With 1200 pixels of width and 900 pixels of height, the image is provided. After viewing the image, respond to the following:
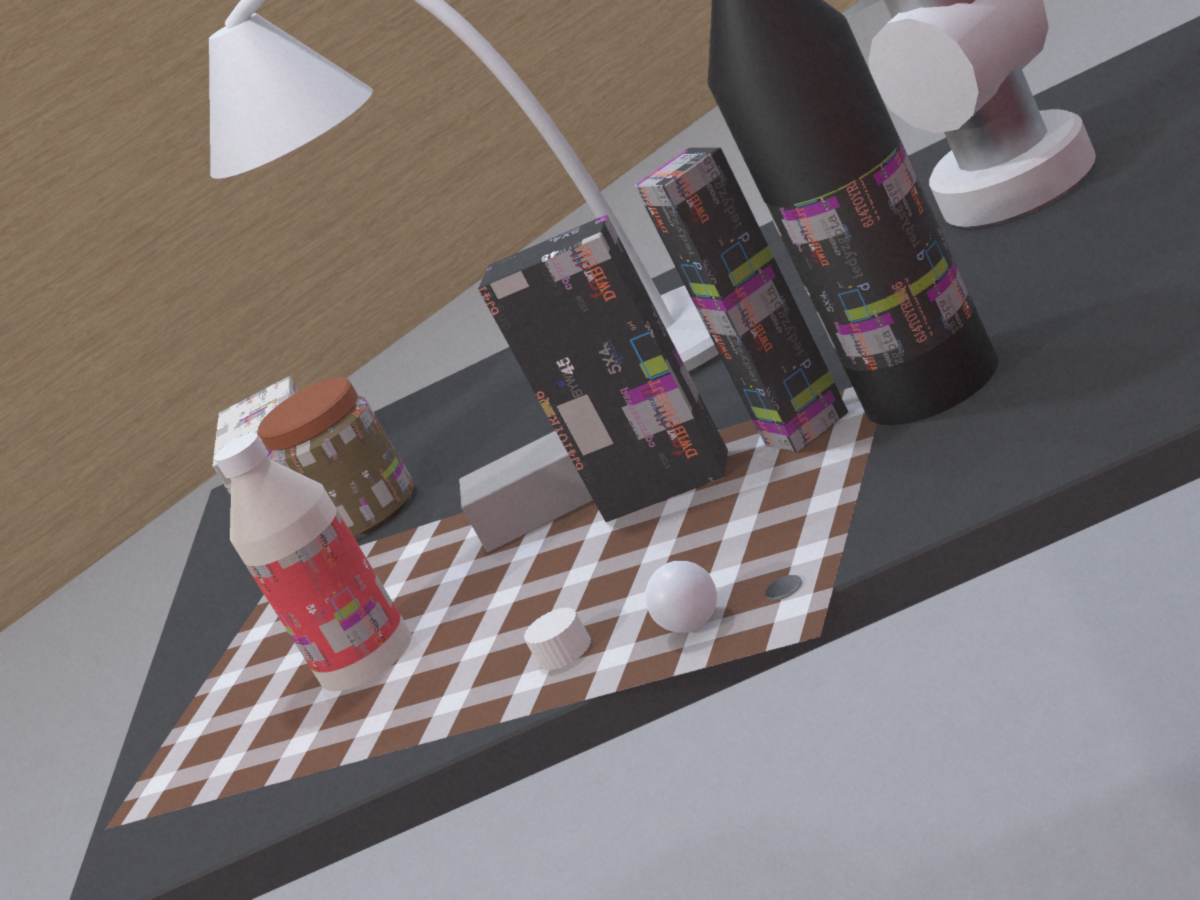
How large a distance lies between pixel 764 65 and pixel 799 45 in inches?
0.88

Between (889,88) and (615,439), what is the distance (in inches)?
13.77

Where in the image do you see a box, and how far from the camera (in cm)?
(605, 369), 128.8 cm

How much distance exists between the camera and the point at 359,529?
4.951ft

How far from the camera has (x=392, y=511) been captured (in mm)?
1515

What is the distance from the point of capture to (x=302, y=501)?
1.267 m

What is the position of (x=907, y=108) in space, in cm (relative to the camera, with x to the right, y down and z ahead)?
(21.6, -24.0, 146.4)

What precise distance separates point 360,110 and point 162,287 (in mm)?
659

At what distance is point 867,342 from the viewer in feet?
4.060

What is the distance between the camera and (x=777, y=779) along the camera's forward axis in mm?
2628

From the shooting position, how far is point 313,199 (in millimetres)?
4906

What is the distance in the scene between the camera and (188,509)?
4.679 m

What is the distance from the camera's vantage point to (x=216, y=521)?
1.702 m

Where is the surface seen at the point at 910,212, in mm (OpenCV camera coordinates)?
(181, -138, 1213)

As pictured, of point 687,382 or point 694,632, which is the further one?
point 687,382

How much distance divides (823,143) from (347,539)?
0.380 metres

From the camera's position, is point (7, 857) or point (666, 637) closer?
point (666, 637)

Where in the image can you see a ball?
(681, 596)

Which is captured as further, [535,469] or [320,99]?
[320,99]
